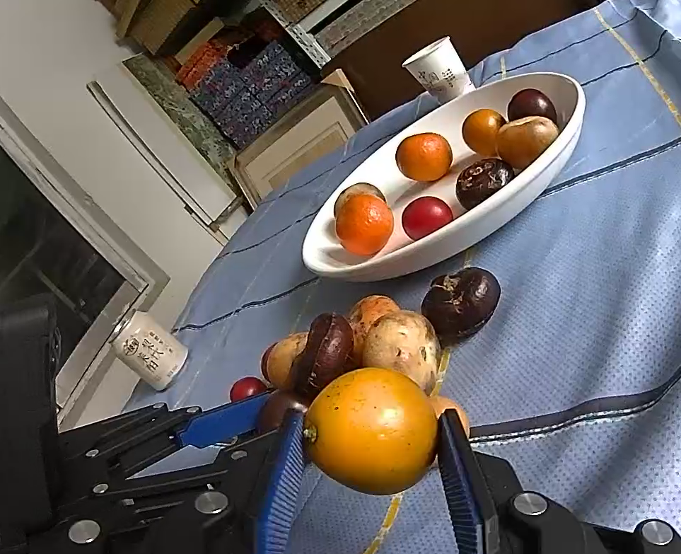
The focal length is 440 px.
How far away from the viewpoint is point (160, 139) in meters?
1.627

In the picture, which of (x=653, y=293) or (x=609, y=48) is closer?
(x=653, y=293)

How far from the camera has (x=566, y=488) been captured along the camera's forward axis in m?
0.118

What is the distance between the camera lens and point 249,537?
0.214 ft

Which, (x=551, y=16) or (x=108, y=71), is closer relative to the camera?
(x=551, y=16)

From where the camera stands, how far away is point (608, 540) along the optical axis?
0.194ft

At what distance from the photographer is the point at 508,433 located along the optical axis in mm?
154

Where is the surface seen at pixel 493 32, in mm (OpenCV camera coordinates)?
(449, -759, 1121)

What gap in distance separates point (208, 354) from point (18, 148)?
1.449 m

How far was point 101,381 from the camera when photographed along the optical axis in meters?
1.229

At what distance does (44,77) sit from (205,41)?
698 mm

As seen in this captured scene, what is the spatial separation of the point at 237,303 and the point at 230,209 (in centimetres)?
137.5

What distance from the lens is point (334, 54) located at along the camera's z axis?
4.620ft

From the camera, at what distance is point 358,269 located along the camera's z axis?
26.5 centimetres

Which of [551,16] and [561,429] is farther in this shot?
[551,16]

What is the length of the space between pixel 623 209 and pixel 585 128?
116mm

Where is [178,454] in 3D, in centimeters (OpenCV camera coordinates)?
(-14.9, 15.6, 35.0)

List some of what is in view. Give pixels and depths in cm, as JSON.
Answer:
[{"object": "yellow-orange fruit", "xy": [374, 431], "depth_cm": 10.4}]
